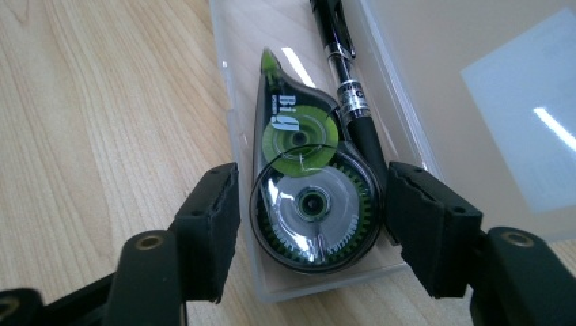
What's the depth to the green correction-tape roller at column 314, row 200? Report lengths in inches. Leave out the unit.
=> 3.4
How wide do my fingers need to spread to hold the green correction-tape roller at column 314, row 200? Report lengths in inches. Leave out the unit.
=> 1.4
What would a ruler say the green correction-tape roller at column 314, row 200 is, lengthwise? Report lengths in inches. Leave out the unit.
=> 2.3
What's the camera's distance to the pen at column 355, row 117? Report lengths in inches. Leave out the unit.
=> 5.0
